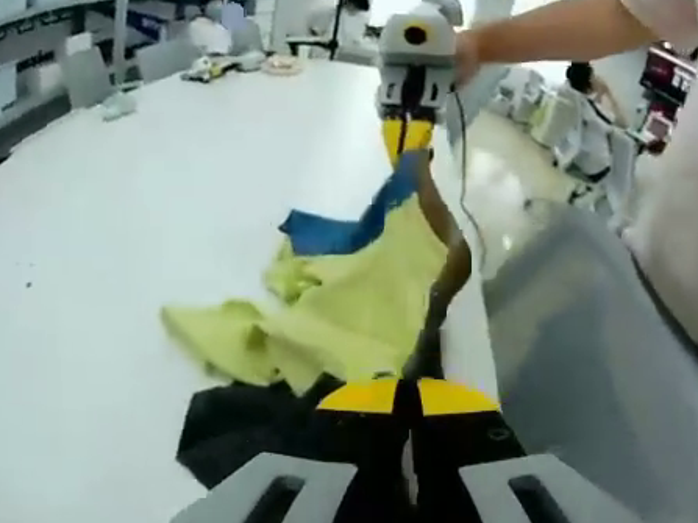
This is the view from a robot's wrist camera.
Is the spot at (152, 139) or is the white table seen at (131, 213) the farther one from the camera? -> The spot at (152, 139).
Is the spot at (294, 386) or is the spot at (339, 199) the farther one from the camera? -> The spot at (339, 199).
Is the spot at (277, 298) or is the spot at (160, 55) the farther one from the camera? -> The spot at (160, 55).
What's the straight distance from the spot at (225, 333) over to the white table seen at (131, 213)? (Unit: centimeters) -> About 29.8 cm.
Compute the depth of the spot at (408, 67) in camera coordinates. (Unit: centimeters) -> About 30.5 cm.
what is distance of the spot at (225, 333) to the camera
(Unit: centimeters) -> About 29.0 cm.
